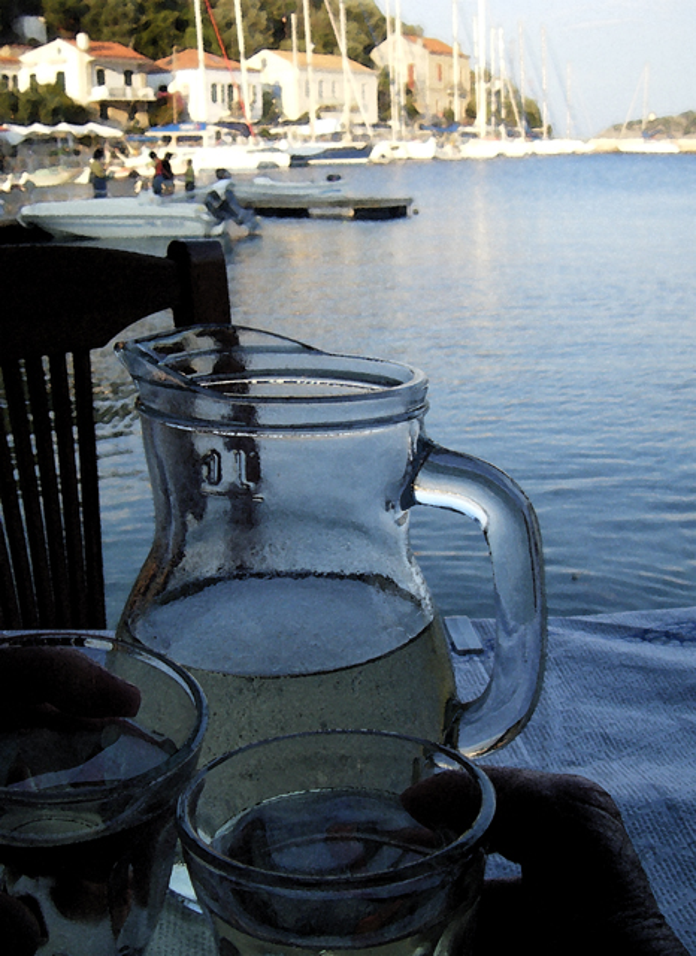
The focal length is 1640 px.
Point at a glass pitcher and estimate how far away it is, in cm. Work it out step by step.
Location: (317, 544)
Edge pixels: (147, 338), (487, 750)
Size in pixels = √((487 − 147)² + (750 − 338)²) = 534 px
Real size ≈ 17.1 cm
Depth = focal length × real size / size in pixels = 1640 × 17.1 / 534 = 52.5 cm
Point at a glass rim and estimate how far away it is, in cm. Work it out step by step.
Location: (323, 879)
Edge pixels: (179, 834), (493, 813)
Size in pixels = √((493 − 179)² + (834 − 813)²) = 315 px
Real size ≈ 7.5 cm
Depth = focal length × real size / size in pixels = 1640 × 7.5 / 315 = 39.0 cm
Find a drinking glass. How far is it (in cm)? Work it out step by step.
Location: (333, 847)
Edge pixels: (181, 835), (483, 862)
Size in pixels = √((483 − 181)² + (862 − 835)²) = 303 px
Real size ≈ 7.6 cm
Depth = focal length × real size / size in pixels = 1640 × 7.6 / 303 = 41.1 cm
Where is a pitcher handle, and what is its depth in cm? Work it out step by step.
Location: (508, 584)
Edge pixels: (478, 459), (514, 737)
Size in pixels = √((514 − 478)² + (737 − 459)²) = 280 px
Real size ≈ 9.0 cm
Depth = focal length × real size / size in pixels = 1640 × 9.0 / 280 = 52.7 cm
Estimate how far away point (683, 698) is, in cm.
72.9
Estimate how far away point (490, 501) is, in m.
0.522
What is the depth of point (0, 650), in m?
0.469
